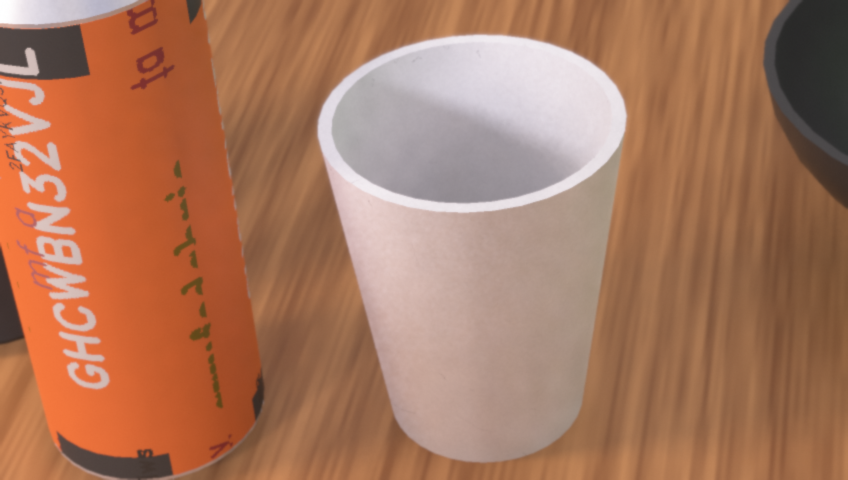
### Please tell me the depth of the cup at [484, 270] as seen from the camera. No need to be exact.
0.39 m

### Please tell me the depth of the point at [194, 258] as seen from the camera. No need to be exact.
0.40 m

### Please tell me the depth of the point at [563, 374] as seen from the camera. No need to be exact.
0.43 m

